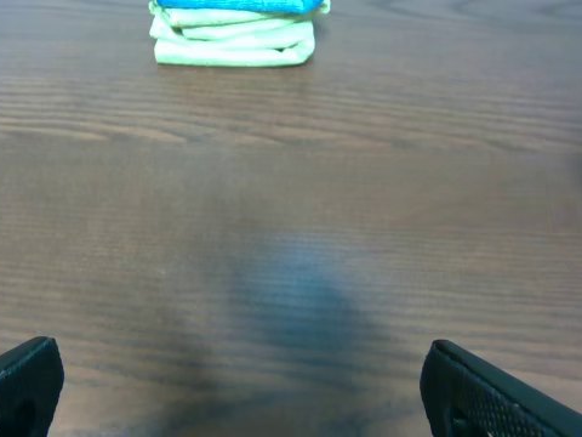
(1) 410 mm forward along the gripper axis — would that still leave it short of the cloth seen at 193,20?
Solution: No.
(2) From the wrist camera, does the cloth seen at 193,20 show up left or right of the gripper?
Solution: Should be left.
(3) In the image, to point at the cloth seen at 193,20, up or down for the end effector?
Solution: Up in the wrist-cam view.
